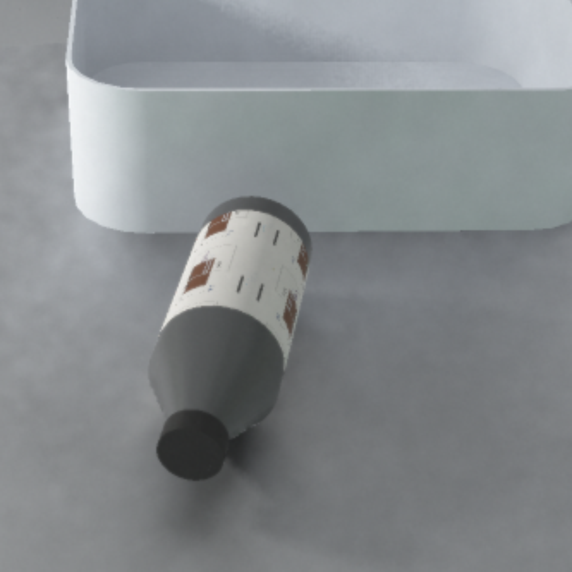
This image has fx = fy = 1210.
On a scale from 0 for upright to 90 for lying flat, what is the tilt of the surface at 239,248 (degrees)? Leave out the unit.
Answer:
89
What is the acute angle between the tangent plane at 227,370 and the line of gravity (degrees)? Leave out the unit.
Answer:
53
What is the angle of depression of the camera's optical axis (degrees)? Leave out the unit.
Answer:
34
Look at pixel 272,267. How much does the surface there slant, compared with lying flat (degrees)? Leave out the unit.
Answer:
33
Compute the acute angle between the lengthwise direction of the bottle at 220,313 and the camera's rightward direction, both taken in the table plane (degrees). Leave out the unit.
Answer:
82
